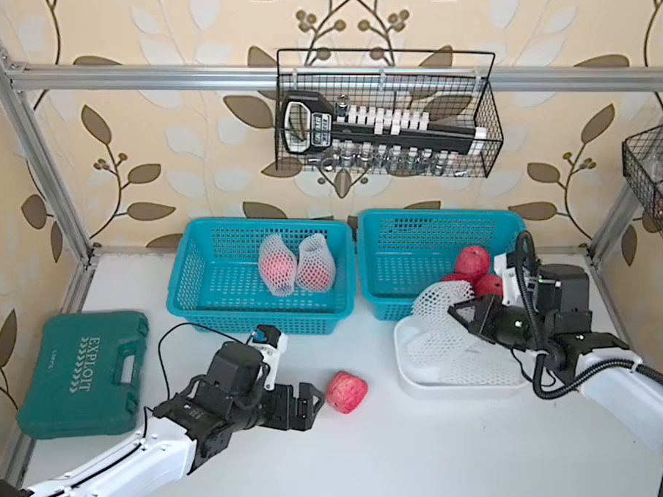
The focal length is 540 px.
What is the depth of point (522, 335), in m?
0.774
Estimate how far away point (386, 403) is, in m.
0.991
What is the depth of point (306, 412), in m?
0.763
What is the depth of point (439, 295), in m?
0.922
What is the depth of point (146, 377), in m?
1.034
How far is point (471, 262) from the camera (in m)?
1.122
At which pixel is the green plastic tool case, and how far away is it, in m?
(86, 377), 0.965 m
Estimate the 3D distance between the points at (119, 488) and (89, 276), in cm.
80.8
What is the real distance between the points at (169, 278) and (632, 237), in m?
0.977
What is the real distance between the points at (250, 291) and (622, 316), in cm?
81.0
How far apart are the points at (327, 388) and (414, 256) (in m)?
0.414
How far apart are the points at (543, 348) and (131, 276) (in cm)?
87.9
